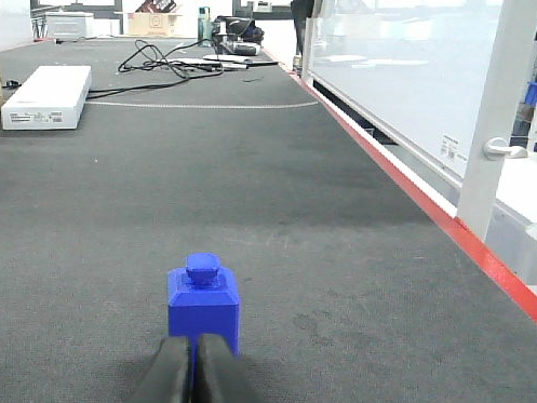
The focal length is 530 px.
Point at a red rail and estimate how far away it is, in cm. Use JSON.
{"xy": [453, 232], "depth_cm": 61.2}
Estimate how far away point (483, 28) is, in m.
0.630
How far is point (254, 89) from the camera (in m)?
1.511
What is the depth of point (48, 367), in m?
0.387
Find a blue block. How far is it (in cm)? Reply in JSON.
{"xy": [203, 307], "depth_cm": 33.7}
